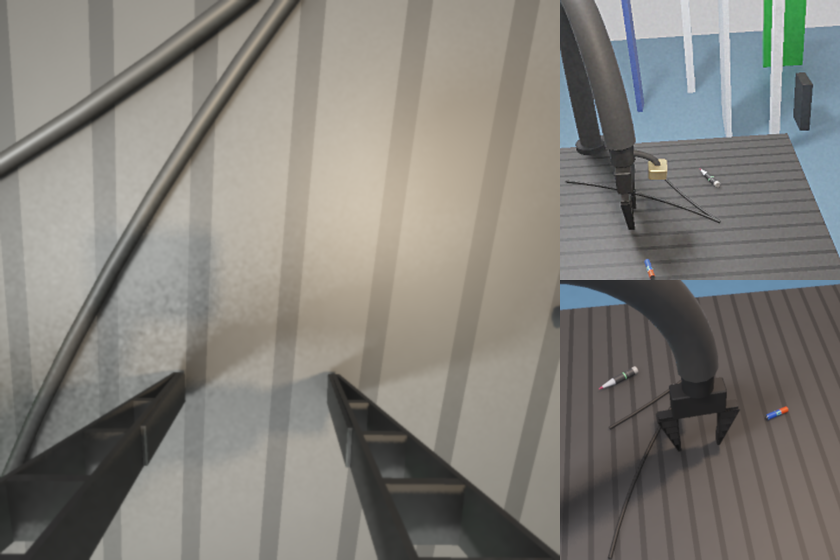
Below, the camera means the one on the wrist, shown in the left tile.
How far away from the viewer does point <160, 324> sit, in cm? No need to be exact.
13 cm
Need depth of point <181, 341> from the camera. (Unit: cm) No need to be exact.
13 cm
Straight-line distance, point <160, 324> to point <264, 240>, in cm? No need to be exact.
6 cm
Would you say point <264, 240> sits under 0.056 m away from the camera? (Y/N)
N
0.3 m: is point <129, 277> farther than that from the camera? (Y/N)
N
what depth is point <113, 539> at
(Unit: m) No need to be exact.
0.14 m
